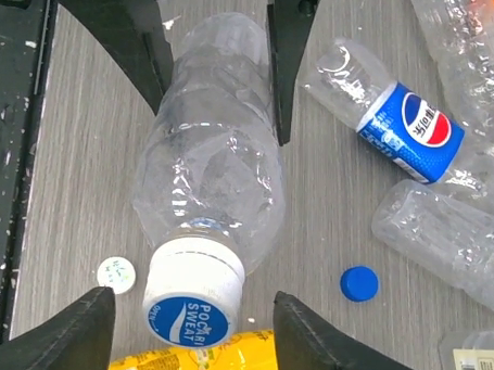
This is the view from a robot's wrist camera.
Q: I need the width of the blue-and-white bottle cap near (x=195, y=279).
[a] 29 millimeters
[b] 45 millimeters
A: a
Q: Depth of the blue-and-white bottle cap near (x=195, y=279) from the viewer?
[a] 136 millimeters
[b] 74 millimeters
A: a
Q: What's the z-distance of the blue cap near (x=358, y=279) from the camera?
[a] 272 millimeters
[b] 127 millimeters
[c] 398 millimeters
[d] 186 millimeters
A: c
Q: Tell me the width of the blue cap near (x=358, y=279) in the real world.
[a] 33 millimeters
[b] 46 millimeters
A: a
